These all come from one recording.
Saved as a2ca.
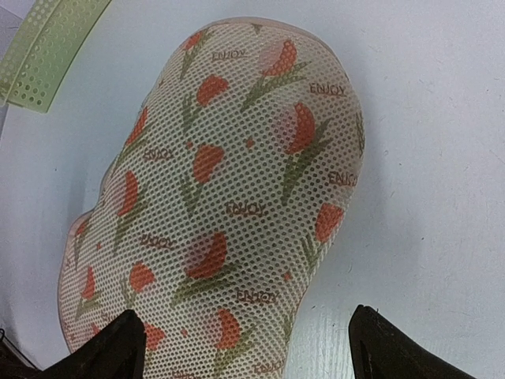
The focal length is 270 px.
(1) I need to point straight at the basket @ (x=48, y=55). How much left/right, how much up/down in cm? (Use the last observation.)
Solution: left: 30.2; up: 14.0
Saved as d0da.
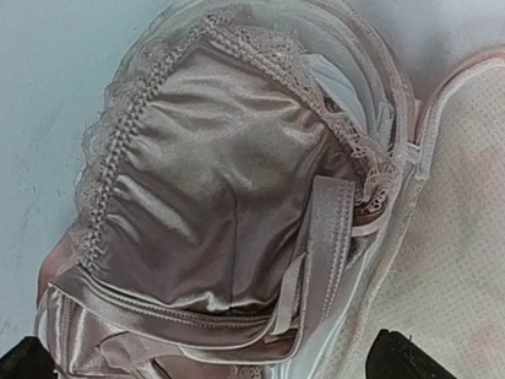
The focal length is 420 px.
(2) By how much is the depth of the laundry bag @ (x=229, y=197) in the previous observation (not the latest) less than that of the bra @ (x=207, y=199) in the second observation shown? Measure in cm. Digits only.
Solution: 5.8
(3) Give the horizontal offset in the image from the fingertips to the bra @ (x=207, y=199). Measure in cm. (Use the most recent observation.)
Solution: left: 0.2
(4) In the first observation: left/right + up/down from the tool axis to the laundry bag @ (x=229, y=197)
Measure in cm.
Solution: left: 1.0; up: 2.0
